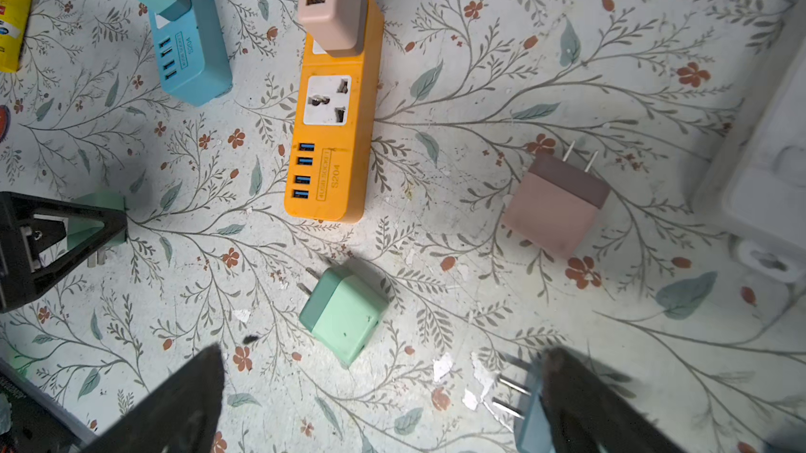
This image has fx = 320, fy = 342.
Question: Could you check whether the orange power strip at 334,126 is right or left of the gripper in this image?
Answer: left

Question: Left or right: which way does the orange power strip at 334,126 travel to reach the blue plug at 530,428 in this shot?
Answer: right

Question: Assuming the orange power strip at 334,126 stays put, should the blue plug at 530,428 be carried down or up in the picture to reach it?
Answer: up

